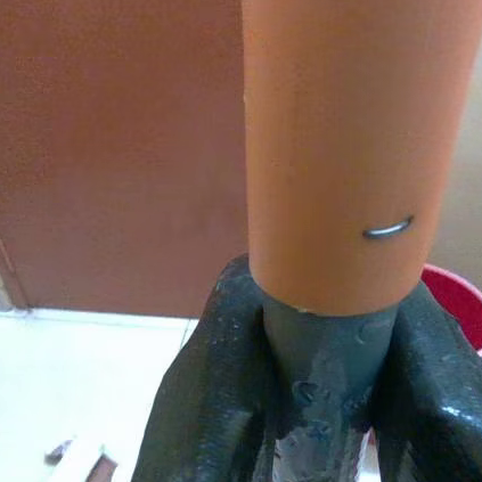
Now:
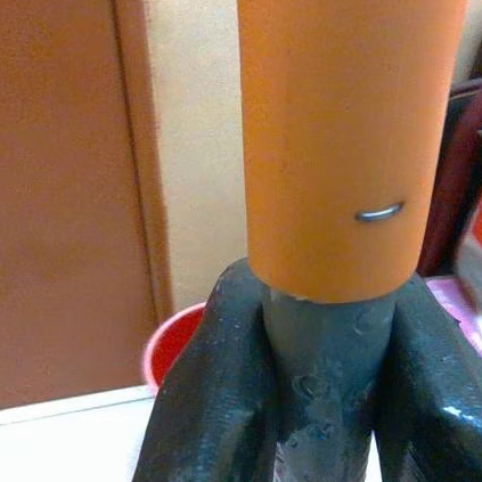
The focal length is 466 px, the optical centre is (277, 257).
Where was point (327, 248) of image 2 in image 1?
moved
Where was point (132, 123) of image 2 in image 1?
hidden
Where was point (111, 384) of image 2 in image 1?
hidden
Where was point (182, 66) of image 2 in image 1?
hidden
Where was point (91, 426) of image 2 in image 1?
hidden
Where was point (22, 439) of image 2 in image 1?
hidden
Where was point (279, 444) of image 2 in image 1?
on the gripper
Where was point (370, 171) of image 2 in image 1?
moved
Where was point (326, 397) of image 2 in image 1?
on the gripper
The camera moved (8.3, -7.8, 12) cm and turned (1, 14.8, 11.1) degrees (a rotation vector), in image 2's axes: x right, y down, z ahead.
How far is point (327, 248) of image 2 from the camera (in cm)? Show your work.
In image 1: it moved, so can't triangulate
Depth by eye ≈ 5.7 cm
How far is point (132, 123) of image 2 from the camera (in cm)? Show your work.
In image 1: hidden, so can't triangulate
Depth by eye ≈ 67.1 cm
